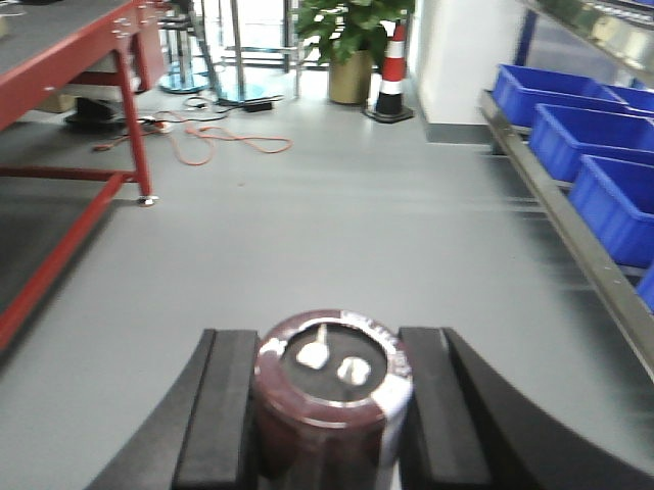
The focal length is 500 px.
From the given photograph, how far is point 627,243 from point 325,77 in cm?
271.6

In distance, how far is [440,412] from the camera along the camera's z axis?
9.5 cm

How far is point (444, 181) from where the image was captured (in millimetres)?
2425

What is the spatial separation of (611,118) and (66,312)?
2.04 meters

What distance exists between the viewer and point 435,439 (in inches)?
3.52

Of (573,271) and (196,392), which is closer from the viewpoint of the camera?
(196,392)

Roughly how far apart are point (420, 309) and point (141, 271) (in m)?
0.97

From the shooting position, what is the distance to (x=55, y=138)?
2.62 meters

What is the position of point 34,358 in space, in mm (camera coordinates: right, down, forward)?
(-828, 371, 1447)

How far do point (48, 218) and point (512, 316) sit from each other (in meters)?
1.78

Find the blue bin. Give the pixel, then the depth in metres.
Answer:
(623, 204), 1.334 metres

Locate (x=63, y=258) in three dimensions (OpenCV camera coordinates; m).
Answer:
(-0.850, 0.099, 1.650)

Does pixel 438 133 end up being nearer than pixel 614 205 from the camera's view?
No

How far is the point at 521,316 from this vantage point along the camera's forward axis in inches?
65.99

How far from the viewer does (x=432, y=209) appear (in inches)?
86.98

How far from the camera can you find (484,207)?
2237 mm

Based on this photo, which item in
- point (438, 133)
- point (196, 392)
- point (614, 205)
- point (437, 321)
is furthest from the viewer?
point (438, 133)

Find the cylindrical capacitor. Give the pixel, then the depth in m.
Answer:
(329, 403), 0.091 m

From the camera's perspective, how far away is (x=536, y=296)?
1.77 m

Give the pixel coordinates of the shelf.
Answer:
(572, 245)
